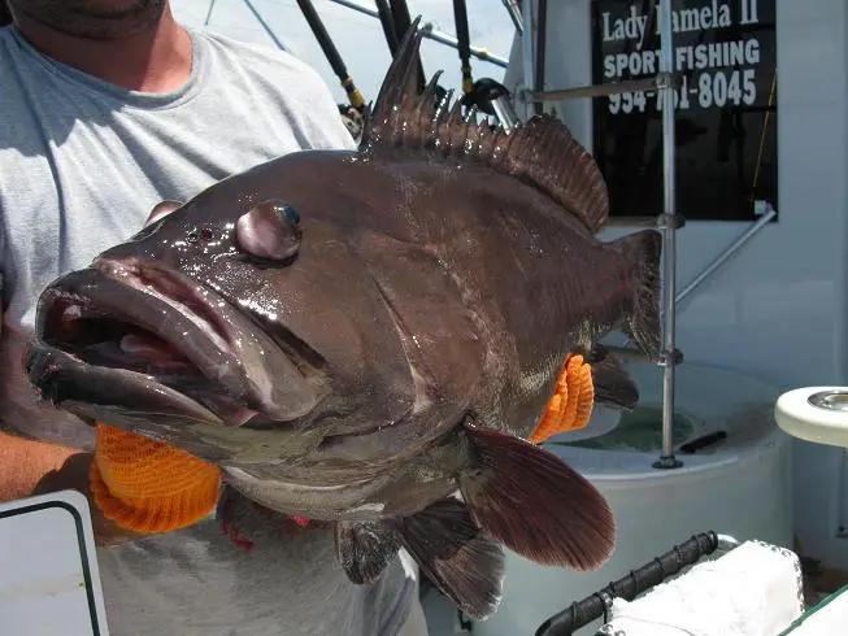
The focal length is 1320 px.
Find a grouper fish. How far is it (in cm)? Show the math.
Pixel: (373, 338)
Opposite edges: (35, 332), (659, 343)
Span in the image = sqrt((659 - 35)**2 + (343 - 332)**2) = 624 px
Actual span ~ 51.9 cm
Distance = focal length * actual span / span in the image = 1320 * 51.9 / 624 = 109.8 cm
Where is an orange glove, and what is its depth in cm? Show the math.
Pixel: (149, 483)
Opposite edges: (92, 462), (214, 506)
Span in the image = sqrt((214 - 92)**2 + (506 - 462)**2) = 130 px
Actual span ~ 11.5 cm
Distance = focal length * actual span / span in the image = 1320 * 11.5 / 130 = 116.8 cm
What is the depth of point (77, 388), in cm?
91.5
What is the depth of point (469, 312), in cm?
114.0
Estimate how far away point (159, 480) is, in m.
1.155
